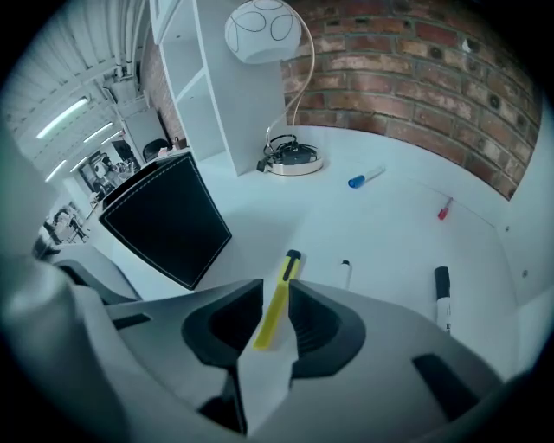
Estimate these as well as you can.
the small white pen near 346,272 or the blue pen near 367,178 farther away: the blue pen
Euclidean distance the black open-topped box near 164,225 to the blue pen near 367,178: 323 millimetres
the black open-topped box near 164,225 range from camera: 88 millimetres
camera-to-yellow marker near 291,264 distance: 133 millimetres
